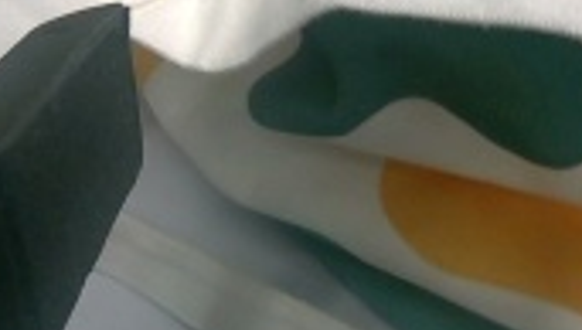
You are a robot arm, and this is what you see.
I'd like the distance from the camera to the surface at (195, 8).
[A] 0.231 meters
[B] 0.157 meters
[B] 0.157 meters
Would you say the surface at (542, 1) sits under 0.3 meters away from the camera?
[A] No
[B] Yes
[B] Yes
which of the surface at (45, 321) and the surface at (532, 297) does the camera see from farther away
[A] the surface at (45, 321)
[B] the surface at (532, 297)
[B] the surface at (532, 297)
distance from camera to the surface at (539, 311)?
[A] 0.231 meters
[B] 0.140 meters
[A] 0.231 meters
